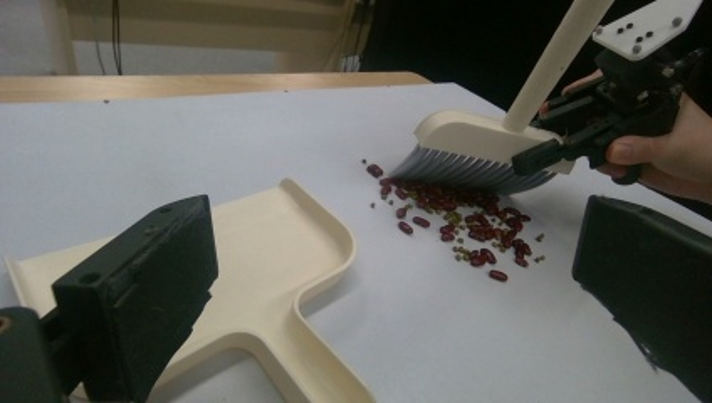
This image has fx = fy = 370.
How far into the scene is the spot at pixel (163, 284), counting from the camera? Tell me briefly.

From the viewpoint of this photo, the spot at pixel (163, 284) is 6.9 cm away.

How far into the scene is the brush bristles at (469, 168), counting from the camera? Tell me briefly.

From the viewpoint of this photo, the brush bristles at (469, 168) is 34.4 cm away.

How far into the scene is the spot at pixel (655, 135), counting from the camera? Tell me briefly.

From the viewpoint of this photo, the spot at pixel (655, 135) is 29.7 cm away.

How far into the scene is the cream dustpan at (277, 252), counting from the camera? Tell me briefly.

From the viewpoint of this photo, the cream dustpan at (277, 252) is 24.4 cm away.

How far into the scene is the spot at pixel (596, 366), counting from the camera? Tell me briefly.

From the viewpoint of this photo, the spot at pixel (596, 366) is 24.2 cm away.

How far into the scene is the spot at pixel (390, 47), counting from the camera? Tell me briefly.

From the viewpoint of this photo, the spot at pixel (390, 47) is 148.5 cm away.

